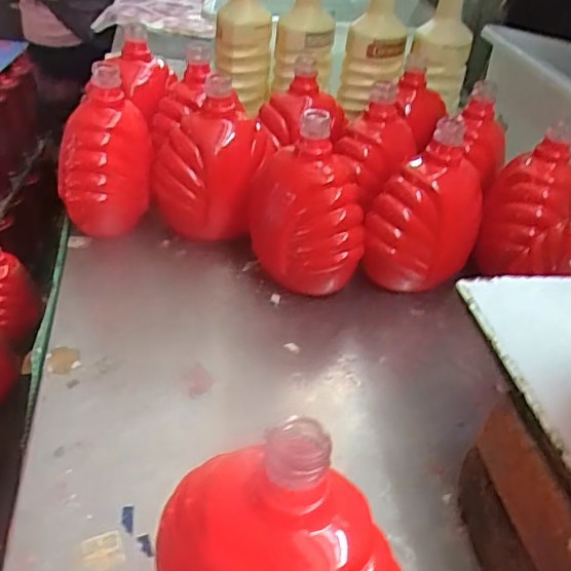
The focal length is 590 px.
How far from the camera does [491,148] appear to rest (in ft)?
2.108

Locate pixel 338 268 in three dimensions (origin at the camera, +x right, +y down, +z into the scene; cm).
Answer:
(5.0, -1.6, 55.7)

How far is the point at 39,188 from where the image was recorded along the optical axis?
1420 millimetres

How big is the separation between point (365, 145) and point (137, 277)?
0.896 feet

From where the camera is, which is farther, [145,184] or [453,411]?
[145,184]

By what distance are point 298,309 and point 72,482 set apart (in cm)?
25.8

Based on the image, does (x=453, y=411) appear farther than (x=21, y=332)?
No

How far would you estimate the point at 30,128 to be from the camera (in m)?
1.337

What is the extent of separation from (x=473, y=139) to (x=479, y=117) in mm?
24

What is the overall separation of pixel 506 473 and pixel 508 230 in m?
0.300

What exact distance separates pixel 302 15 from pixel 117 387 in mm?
506

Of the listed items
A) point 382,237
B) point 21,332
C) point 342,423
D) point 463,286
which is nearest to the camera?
point 463,286

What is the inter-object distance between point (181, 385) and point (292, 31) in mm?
454

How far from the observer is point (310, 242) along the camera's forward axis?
1.787ft

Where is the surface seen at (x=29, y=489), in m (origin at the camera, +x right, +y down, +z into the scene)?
(-0.170, 0.135, 0.391)

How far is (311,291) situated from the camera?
58.1 centimetres

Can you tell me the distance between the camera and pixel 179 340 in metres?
0.528

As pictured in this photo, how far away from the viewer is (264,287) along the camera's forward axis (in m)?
0.598

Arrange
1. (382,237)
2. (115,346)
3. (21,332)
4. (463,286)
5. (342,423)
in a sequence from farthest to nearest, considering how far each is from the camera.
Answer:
(21,332) → (382,237) → (115,346) → (342,423) → (463,286)

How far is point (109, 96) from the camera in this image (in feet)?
1.908

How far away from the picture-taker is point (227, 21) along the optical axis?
2.309 ft

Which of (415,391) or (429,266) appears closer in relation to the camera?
(415,391)

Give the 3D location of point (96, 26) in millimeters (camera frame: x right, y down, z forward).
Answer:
(-420, -575, 1307)
